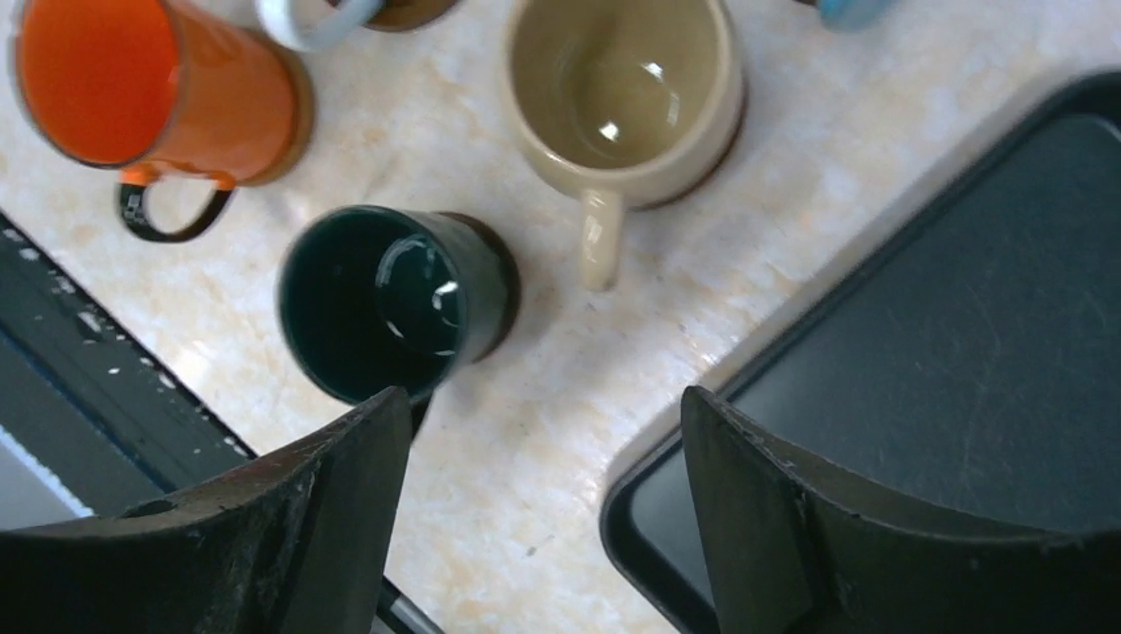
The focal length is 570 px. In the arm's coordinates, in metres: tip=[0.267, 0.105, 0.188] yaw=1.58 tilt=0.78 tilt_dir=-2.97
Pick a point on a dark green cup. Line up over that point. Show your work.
Dark green cup: pixel (398, 293)
Going straight down, the gripper lands at: (598, 325)
Offset right in the image: about -0.114 m
Offset up in the image: about 0.016 m
Image right, in the arm's axes = (cos(yaw), sin(yaw)) = (cos(1.58), sin(1.58)) = (-0.009, 1.000)
Image up, in the arm's axes = (-sin(yaw), cos(yaw)) = (-1.000, -0.009)
Move = offset right * image right + offset up * image up = -0.114 * (-0.009, 1.000) + 0.016 * (-1.000, -0.009) = (-0.015, -0.114) m
Target = tip + move = (0.267, 0.105) + (-0.015, -0.114) = (0.252, -0.009) m
Length of the move = sqrt((-0.015)^2 + (-0.114)^2) = 0.115 m
Already lined up (within 0.02 m)? 0.115 >= 0.02, so no
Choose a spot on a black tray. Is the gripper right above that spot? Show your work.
Black tray: pixel (940, 377)
Going straight down, the gripper lands at: (598, 325)
Offset right in the image: about 0.181 m
Offset up in the image: about -0.023 m
Image right, in the arm's axes = (cos(yaw), sin(yaw)) = (cos(1.58), sin(1.58)) = (-0.009, 1.000)
Image up, in the arm's axes = (-sin(yaw), cos(yaw)) = (-1.000, -0.009)
Move = offset right * image right + offset up * image up = 0.181 * (-0.009, 1.000) + (-0.023) * (-1.000, -0.009) = (0.021, 0.181) m
Target = tip + move = (0.267, 0.105) + (0.021, 0.181) = (0.288, 0.286) m
Length of the move = sqrt(0.021^2 + 0.181^2) = 0.182 m
Lined up (within 0.02 m)? 0.182 >= 0.02, so no
